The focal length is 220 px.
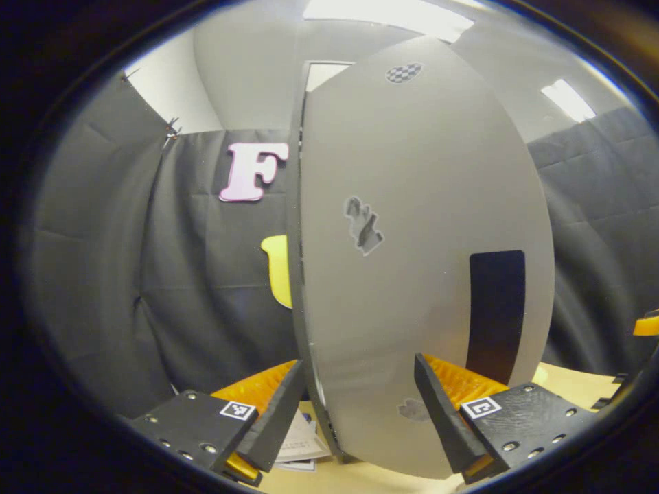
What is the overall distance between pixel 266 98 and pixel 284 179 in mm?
1781

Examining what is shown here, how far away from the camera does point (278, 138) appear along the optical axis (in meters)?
0.996

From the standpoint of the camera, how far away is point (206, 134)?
33.93 inches

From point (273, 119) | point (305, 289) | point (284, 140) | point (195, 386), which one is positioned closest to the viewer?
point (305, 289)

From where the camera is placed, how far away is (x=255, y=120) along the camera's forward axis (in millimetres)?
2137

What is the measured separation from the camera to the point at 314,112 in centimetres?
29.7

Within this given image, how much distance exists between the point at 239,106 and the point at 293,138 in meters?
2.444

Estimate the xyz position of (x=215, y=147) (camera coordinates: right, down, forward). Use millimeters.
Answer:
(-570, -547, 870)

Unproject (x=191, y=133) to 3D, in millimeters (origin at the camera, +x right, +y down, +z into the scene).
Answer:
(-742, -671, 833)

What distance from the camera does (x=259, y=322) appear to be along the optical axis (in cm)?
77.9

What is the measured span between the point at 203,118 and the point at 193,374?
2.361 meters

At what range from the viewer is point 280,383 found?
102 millimetres

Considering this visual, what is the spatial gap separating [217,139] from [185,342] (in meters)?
1.046

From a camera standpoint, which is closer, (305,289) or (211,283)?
(305,289)

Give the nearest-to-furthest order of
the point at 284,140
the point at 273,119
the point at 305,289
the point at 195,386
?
the point at 305,289 → the point at 195,386 → the point at 284,140 → the point at 273,119

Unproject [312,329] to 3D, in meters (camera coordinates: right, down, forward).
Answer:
(-0.025, 0.127, 0.280)

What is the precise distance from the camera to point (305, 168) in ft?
0.975

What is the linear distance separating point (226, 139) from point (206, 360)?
1.132m

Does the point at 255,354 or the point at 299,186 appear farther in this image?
the point at 255,354

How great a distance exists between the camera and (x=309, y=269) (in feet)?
0.928

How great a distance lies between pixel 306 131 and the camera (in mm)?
305

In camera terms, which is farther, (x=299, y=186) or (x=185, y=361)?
(x=185, y=361)

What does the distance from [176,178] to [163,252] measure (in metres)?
0.377
